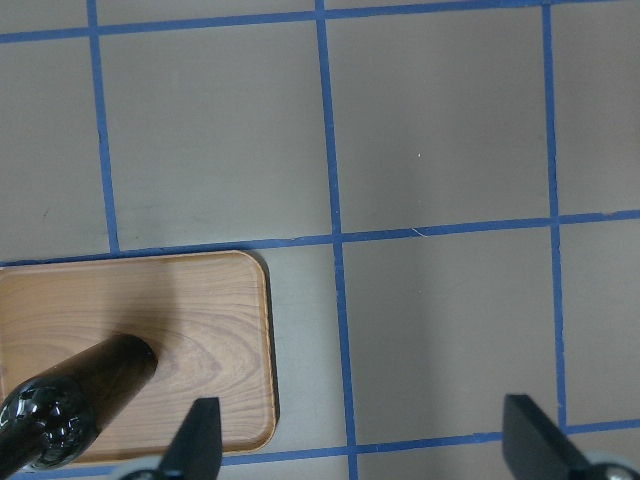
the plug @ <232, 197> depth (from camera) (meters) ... not in view
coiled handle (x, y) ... no coiled handle visible
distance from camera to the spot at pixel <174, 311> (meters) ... 0.509
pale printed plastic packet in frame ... false
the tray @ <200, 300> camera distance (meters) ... 0.509
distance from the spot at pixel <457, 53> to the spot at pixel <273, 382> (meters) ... 0.407
